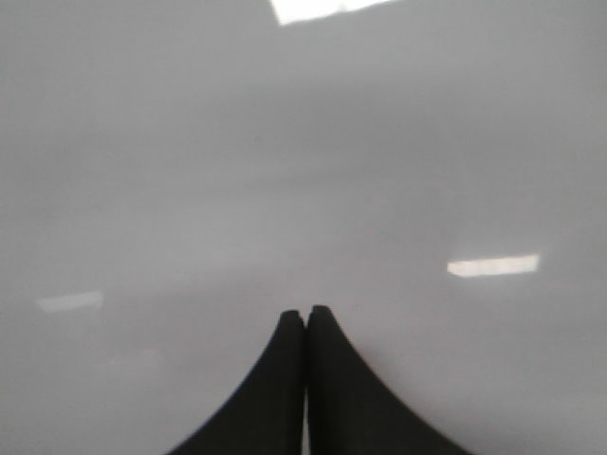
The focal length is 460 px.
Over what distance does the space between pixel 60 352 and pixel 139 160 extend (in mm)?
89

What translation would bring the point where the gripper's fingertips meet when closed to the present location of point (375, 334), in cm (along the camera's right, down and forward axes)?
(2.4, 1.0, 4.9)

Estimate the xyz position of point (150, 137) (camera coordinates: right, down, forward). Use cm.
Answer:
(-6.1, -3.1, 18.0)

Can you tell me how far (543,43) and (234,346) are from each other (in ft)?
0.494

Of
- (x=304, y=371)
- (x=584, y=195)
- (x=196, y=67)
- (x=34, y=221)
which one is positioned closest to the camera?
(x=304, y=371)

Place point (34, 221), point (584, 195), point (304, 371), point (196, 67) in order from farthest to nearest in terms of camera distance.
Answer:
1. point (34, 221)
2. point (196, 67)
3. point (584, 195)
4. point (304, 371)

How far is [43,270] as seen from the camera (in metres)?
0.195

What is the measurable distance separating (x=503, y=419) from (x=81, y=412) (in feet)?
0.542

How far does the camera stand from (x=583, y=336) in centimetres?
15.1

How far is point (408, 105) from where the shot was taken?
0.161 m

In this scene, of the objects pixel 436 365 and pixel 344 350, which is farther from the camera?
pixel 436 365

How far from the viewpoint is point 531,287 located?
0.508ft

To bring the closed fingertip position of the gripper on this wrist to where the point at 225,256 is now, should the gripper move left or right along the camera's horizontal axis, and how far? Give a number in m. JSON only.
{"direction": "left", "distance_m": 0.032}

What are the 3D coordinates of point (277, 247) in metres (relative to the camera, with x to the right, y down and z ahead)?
(-0.011, 0.011, 0.175)

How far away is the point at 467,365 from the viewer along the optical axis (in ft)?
0.521

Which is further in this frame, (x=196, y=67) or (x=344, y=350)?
(x=196, y=67)

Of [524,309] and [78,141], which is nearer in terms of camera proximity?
[524,309]

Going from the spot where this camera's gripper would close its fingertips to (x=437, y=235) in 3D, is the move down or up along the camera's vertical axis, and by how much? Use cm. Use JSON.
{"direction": "up", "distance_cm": 2.6}

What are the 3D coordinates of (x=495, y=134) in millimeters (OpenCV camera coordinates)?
(63, -28, 156)

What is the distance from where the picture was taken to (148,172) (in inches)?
7.14

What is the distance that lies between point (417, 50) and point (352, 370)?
0.116 metres

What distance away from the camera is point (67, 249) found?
7.55 inches

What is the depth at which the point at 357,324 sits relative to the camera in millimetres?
168

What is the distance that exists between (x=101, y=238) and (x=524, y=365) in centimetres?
16.3

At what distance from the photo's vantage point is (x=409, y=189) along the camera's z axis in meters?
0.164

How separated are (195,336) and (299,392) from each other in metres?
0.112

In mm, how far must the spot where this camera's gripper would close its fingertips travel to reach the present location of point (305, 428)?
22
